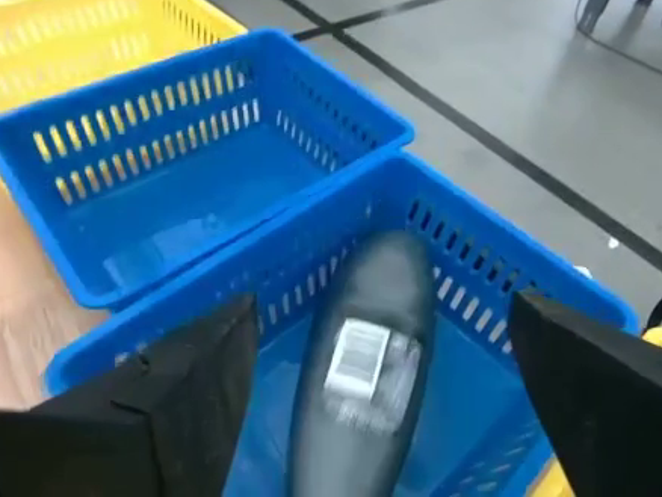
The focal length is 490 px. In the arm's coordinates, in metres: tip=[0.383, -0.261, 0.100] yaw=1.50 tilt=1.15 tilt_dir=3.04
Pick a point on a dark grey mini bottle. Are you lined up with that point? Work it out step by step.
Dark grey mini bottle: pixel (371, 340)
Going straight down, the gripper lands at: (355, 430)
Error right in the image ≈ 0.006 m
Error up in the image ≈ 0.028 m
Image right, in the arm's axes = (cos(yaw), sin(yaw)) = (cos(1.50), sin(1.50)) = (0.071, 0.997)
Image up, in the arm's axes = (-sin(yaw), cos(yaw)) = (-0.997, 0.071)
Move = error right · image right + error up · image up = 0.006 · (0.071, 0.997) + 0.028 · (-0.997, 0.071) = (-0.027, 0.008) m
Goal = tip + move = (0.383, -0.261) + (-0.027, 0.008) = (0.356, -0.253) m
Length of the move = √((-0.027)² + 0.008²) = 0.028 m
Lined up (within 0.02 m)? 0.028 ≥ 0.02, so no
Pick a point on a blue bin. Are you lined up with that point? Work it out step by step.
Blue bin: pixel (153, 162)
Going straight down, the gripper lands at: (355, 430)
Error right in the image ≈ -0.102 m
Error up in the image ≈ 0.142 m
Image right, in the arm's axes = (cos(yaw), sin(yaw)) = (cos(1.50), sin(1.50)) = (0.071, 0.997)
Image up, in the arm's axes = (-sin(yaw), cos(yaw)) = (-0.997, 0.071)
Move = error right · image right + error up · image up = -0.102 · (0.071, 0.997) + 0.142 · (-0.997, 0.071) = (-0.149, -0.092) m
Goal = tip + move = (0.383, -0.261) + (-0.149, -0.092) = (0.234, -0.353) m
Length of the move = √((-0.149)² + (-0.092)²) = 0.175 m
Lined up (within 0.02 m)? 0.175 ≥ 0.02, so no
